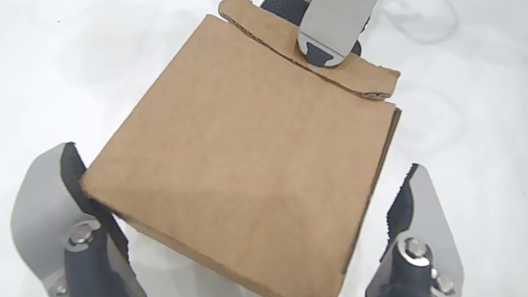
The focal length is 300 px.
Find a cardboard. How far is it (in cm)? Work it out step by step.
Location: (249, 157)
Endpoints: (145, 95), (368, 202)
Size in pixels = sqrt((368 - 145)^2 + (202 - 95)^2) = 247 px
Real size: about 8.5 cm
Depth = focal length * real size / size in pixels = 300 * 8.5 / 247 = 10.3 cm
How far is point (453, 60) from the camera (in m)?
0.240
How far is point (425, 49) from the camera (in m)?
0.240
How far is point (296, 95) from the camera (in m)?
0.114
